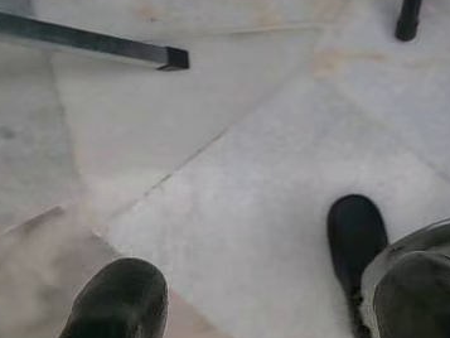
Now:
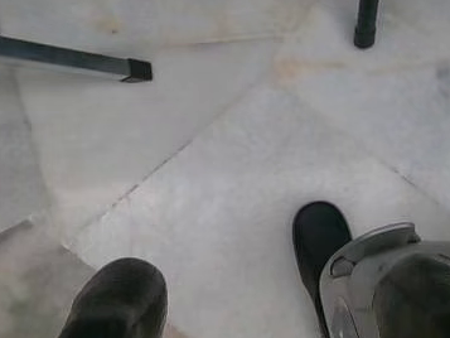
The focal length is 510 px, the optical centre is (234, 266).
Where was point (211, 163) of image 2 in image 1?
[245, 154]
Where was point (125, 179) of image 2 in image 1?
[159, 168]
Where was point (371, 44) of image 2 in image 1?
[412, 37]
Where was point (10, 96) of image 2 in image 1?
[46, 82]
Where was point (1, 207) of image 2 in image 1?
[34, 193]
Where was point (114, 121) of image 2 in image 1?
[149, 110]
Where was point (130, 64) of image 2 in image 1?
[168, 53]
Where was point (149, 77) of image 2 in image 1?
[186, 66]
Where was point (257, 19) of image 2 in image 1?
[297, 9]
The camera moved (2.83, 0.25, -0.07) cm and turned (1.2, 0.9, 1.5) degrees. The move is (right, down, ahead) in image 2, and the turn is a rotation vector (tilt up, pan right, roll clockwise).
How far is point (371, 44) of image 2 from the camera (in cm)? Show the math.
Same point in image 1: (412, 37)
Lens distortion: small
Without the rotation = (412, 37) rotated by (-1.2, -0.9, -1.5) degrees = (396, 46)
Shift in x = 396 - 371 = 25 px
Pixels from centre = 396 - 234 = 162 px
Depth = (focal length * move right - pixels from centre * move ahead) / shift = (510 * 2.83 - 162 * (-0.07)) / 25 = (1443.3 - (-11.34)) / 25 = 1454.64 / 25 = 58.2 cm
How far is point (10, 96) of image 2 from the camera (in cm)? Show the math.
Same point in image 1: (46, 82)
Lens distortion: small
Without the rotation = (46, 82) rotated by (-1.2, -0.9, -1.5) degrees = (34, 98)
Shift in x = 34 - 10 = 24 px
Pixels from centre = 34 - 234 = -200 px
Depth = (focal length * move right - pixels from centre * move ahead) / shift = (510 * 2.83 - (-200) * (-0.07)) / 24 = (1443.3 - 14) / 24 = 1429.3 / 24 = 59.6 cm
